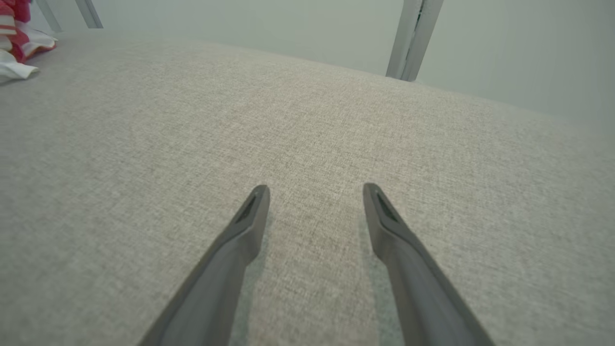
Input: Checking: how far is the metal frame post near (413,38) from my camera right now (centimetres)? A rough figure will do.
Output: Close to 51 centimetres.
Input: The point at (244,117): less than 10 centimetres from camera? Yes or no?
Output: no
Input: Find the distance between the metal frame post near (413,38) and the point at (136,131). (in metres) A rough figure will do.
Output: Close to 0.57 metres.
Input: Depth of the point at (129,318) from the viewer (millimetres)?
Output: Roughly 82 millimetres from the viewpoint.
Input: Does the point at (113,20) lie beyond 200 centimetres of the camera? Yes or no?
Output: no
